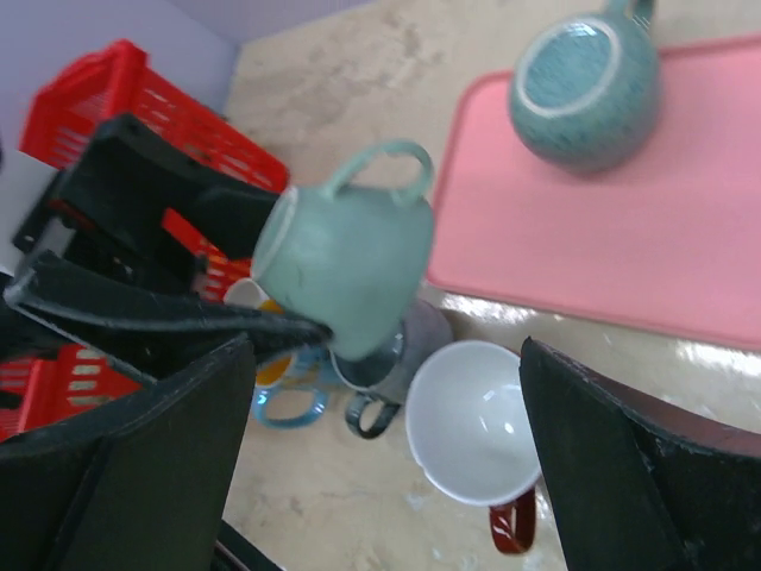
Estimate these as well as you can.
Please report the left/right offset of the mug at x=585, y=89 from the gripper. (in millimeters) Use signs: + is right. +134
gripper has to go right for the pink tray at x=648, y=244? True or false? True.
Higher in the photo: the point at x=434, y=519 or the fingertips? The fingertips.
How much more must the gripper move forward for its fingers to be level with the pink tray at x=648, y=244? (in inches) 6.7
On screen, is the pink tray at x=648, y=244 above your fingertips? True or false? True.
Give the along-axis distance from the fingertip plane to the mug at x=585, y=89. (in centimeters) 22.6
